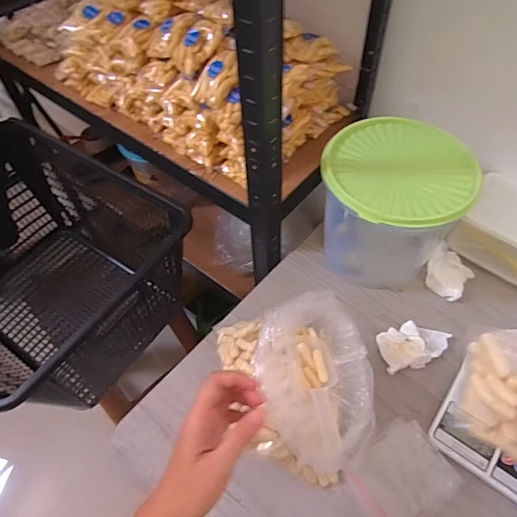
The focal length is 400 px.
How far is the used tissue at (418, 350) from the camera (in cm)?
58.4
